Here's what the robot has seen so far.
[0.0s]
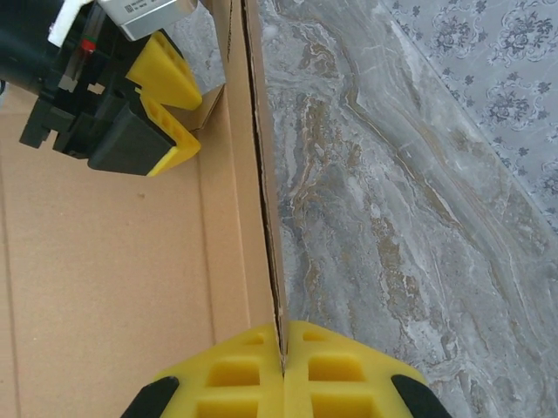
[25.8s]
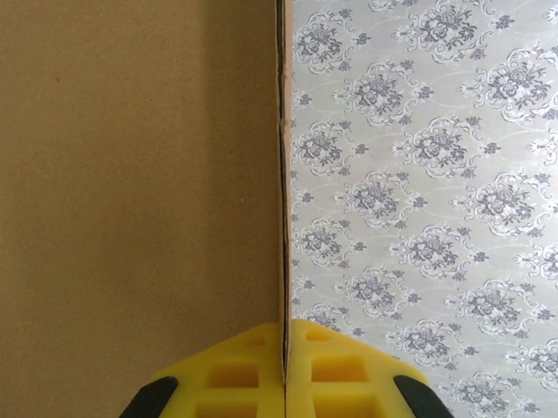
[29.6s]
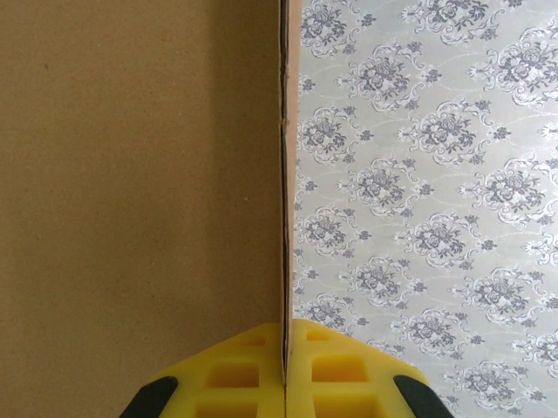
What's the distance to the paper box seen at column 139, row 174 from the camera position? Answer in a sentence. The paper box seen at column 139, row 174 sits about 4.7 inches away.
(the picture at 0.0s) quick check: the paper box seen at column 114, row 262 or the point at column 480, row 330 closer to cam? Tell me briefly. The paper box seen at column 114, row 262, it seems.
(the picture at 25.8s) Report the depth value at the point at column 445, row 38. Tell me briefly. Maybe 13.1 inches.
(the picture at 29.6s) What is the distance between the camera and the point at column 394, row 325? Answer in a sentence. I'd estimate 16.5 inches.
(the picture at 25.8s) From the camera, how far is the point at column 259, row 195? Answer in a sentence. It's about 4.6 inches away.
